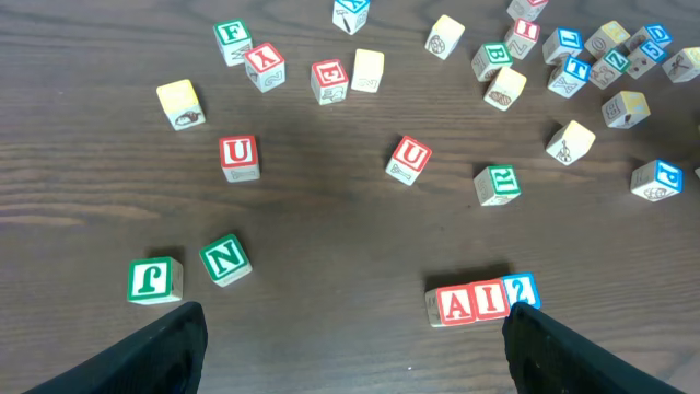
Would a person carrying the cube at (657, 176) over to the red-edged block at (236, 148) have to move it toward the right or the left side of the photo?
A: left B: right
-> A
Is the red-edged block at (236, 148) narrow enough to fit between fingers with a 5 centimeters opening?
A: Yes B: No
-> A
